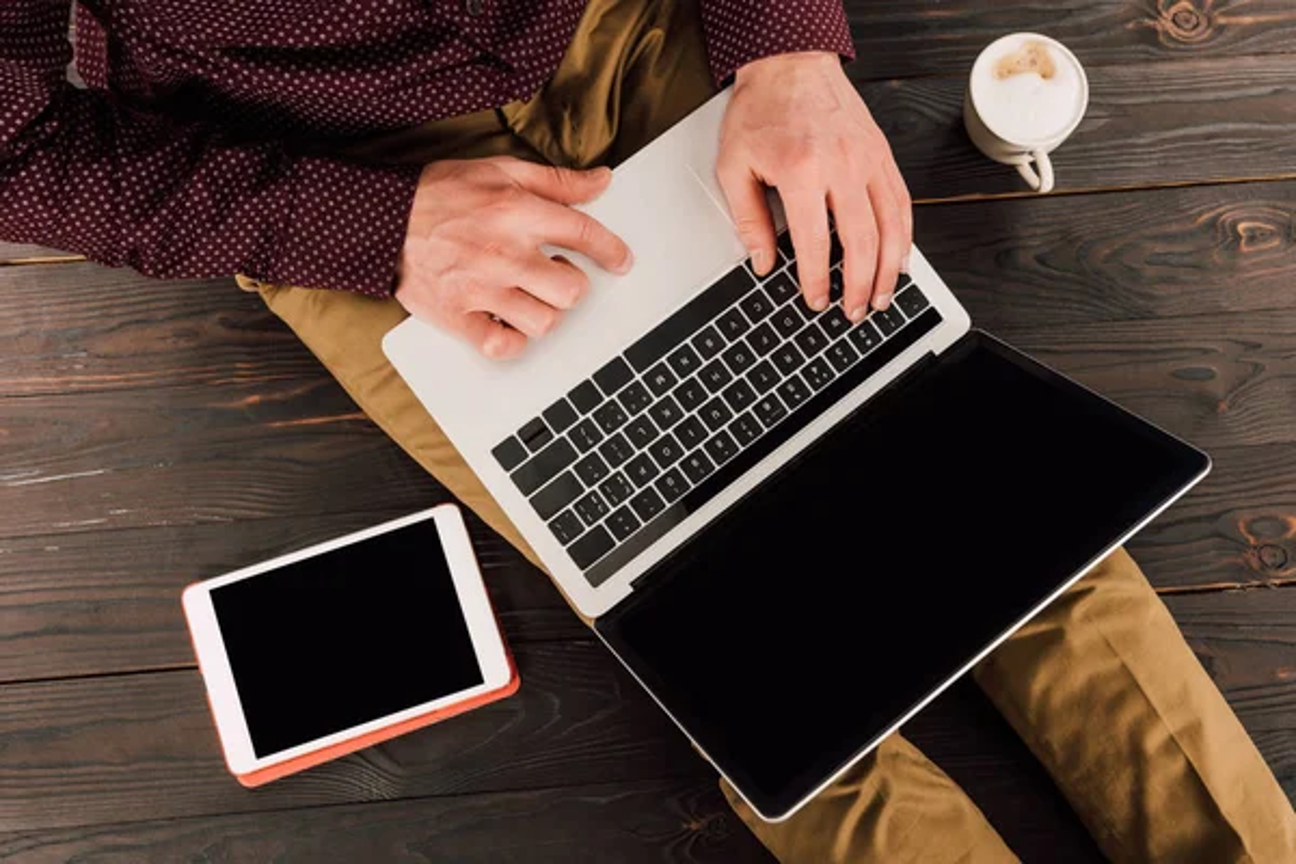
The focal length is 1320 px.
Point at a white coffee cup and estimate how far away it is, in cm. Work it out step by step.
Pixel: (1024, 102)
Opposite edges: (1027, 182), (1029, 33)
Size in the image = √((1029 - 1027)² + (182 - 33)²) = 149 px
Actual size ≈ 10.4 cm
Depth = focal length · actual size / size in the image = 1320 · 10.4 / 149 = 92.1 cm
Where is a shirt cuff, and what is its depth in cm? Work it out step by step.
Pixel: (346, 225)
Opposite edges: (294, 284), (413, 165)
Size in the image = √((413 - 294)² + (284 - 165)²) = 168 px
Actual size ≈ 10.1 cm
Depth = focal length · actual size / size in the image = 1320 · 10.1 / 168 = 79.4 cm
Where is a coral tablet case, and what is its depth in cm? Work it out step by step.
Pixel: (363, 737)
Opposite edges: (225, 763), (515, 690)
Size in the image = √((515 - 225)² + (763 - 690)²) = 299 px
Actual size ≈ 20.6 cm
Depth = focal length · actual size / size in the image = 1320 · 20.6 / 299 = 90.9 cm
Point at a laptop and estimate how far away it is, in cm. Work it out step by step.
Pixel: (787, 480)
Opposite edges: (392, 331), (1065, 584)
Size in the image = √((1065 - 392)² + (584 - 331)²) = 719 px
Actual size ≈ 42.6 cm
Depth = focal length · actual size / size in the image = 1320 · 42.6 / 719 = 78.2 cm
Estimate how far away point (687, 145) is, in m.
0.806
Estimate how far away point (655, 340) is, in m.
0.791
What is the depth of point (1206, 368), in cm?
98.3
